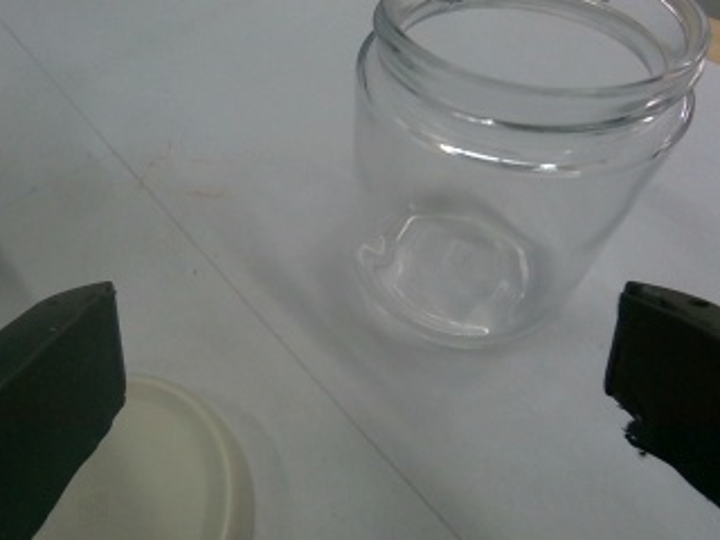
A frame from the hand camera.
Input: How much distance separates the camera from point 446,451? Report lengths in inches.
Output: 6 inches, roughly.
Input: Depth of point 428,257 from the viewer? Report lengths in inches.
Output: Estimated at 8 inches.
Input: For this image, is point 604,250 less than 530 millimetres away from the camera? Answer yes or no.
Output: yes
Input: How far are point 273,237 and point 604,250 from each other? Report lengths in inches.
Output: Estimated: 6 inches.
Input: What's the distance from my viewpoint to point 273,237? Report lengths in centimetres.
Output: Its depth is about 21 centimetres.
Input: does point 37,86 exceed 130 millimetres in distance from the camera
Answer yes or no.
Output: yes
